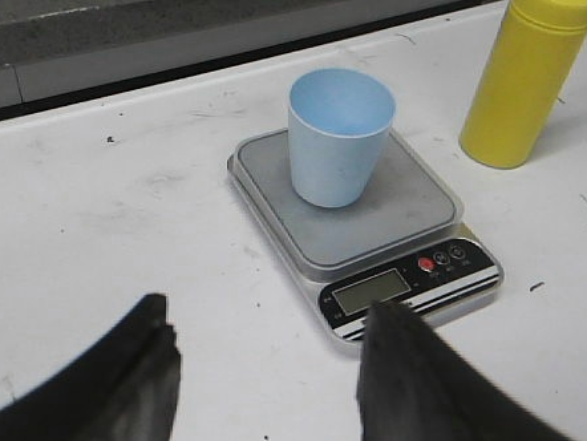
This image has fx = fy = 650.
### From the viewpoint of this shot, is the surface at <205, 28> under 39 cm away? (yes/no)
No

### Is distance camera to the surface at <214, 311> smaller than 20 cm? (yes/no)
No

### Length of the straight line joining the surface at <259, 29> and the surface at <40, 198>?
27.8 cm

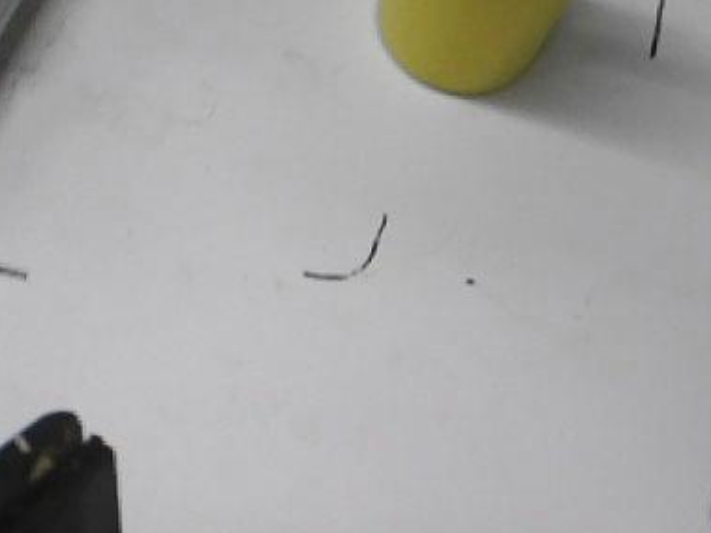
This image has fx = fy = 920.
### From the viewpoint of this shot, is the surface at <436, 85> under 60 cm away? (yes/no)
Yes

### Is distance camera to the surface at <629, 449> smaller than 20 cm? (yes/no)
No

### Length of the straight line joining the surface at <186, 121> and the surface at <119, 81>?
2.7 cm

